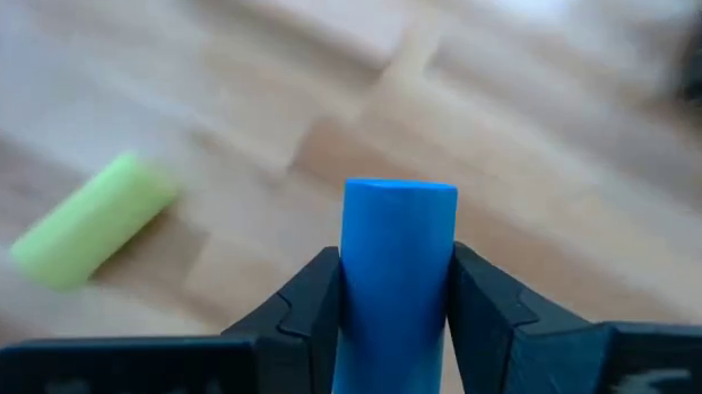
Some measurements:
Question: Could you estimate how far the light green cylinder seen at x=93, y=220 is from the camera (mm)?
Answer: roughly 156mm

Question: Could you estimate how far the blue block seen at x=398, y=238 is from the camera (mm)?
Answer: roughly 87mm

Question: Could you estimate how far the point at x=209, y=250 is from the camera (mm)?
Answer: roughly 183mm

